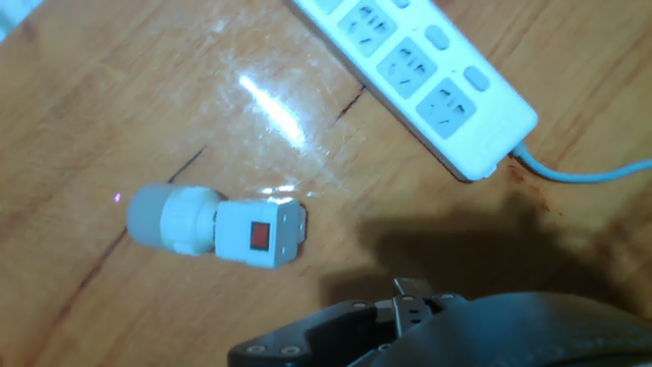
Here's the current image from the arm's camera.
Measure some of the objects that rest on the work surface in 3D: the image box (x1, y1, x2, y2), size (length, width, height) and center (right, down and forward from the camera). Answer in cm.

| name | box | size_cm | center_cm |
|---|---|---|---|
| white plug socket adapter | [127, 184, 306, 268] | [12.4, 4.6, 7.8] | [-7.8, 2.7, 33.4] |

